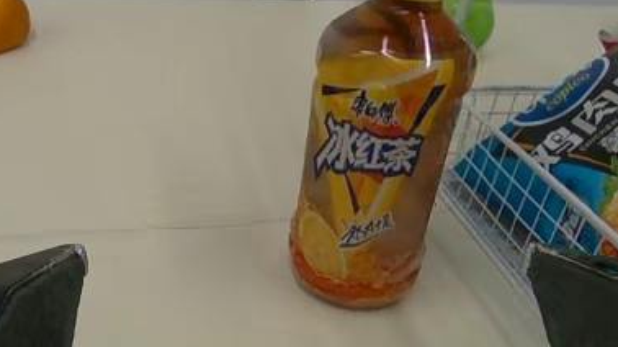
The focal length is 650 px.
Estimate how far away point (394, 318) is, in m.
0.286
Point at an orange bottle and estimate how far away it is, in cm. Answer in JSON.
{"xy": [394, 59], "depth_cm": 22.9}
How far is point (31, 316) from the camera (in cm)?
8.0
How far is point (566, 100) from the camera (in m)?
0.310
